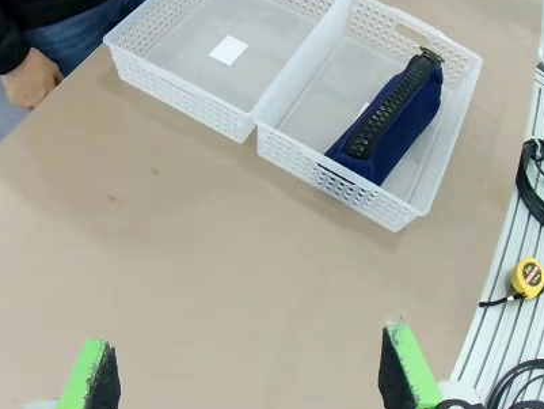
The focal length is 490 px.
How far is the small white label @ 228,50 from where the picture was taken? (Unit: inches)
25.7 in
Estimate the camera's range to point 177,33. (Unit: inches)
25.8 in
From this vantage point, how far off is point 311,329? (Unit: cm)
50.2 cm
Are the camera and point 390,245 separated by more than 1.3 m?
no
